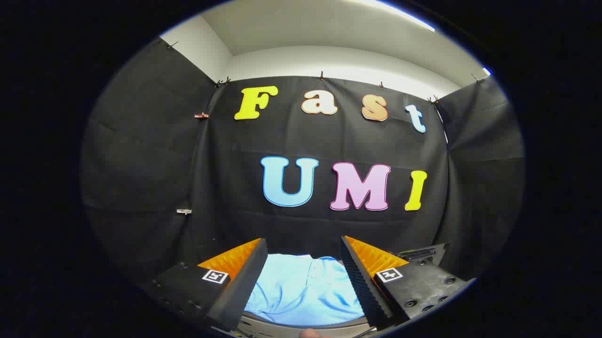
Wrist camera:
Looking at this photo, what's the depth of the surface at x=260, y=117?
35.7 in

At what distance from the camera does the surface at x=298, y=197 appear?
32.9 in

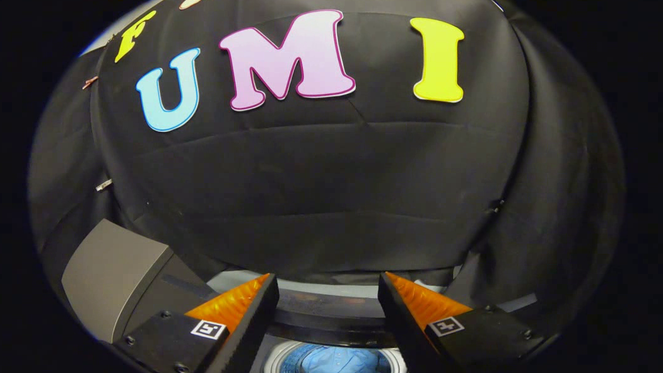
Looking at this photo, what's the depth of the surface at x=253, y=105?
20.3 in

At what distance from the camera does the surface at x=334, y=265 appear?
35.5 in

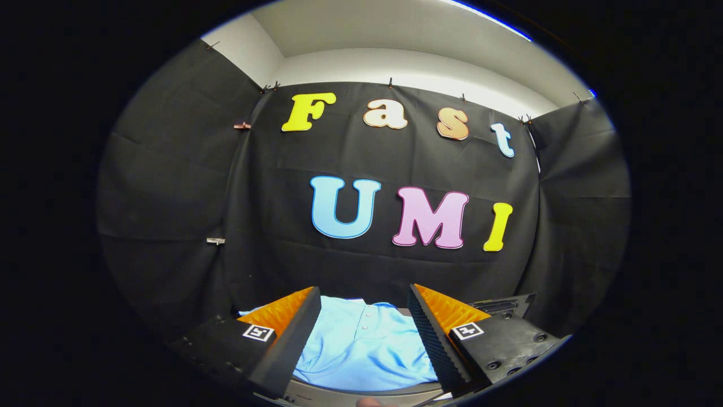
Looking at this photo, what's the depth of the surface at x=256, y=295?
31.3 in

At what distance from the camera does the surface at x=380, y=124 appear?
34.4 in

